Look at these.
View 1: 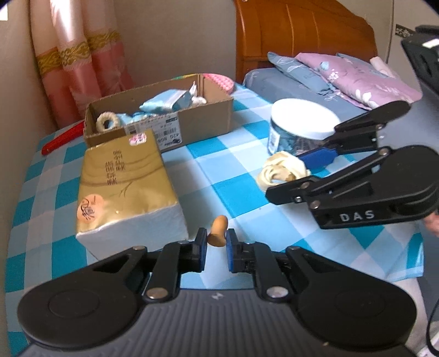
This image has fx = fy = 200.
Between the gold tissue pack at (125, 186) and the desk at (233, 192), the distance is 12 centimetres.
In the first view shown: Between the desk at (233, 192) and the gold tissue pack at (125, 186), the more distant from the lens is the desk.
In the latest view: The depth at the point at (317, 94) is 78 centimetres.
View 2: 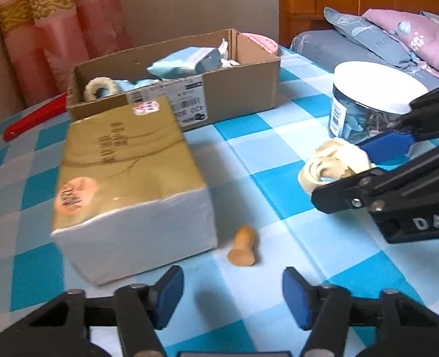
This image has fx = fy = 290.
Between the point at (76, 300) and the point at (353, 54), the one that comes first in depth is the point at (76, 300).
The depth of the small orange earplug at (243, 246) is 18 centimetres.
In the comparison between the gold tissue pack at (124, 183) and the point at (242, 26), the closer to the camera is the gold tissue pack at (124, 183).
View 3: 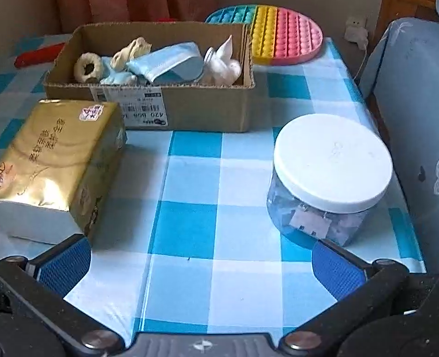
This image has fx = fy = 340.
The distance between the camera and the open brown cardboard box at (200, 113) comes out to 35 centimetres.
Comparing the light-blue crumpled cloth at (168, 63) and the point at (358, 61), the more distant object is the point at (358, 61).
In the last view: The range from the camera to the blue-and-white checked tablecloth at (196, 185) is 33 centimetres.
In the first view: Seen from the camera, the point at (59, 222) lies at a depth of 21 centimetres.
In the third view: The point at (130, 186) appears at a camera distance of 32 centimetres.
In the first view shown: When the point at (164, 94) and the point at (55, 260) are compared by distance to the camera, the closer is the point at (55, 260).
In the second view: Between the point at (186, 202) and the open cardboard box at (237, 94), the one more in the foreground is the point at (186, 202).
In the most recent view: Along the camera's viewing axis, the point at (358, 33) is 113 centimetres out.
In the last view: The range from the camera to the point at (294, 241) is 28 centimetres.
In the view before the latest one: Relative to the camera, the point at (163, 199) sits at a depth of 15 centimetres.
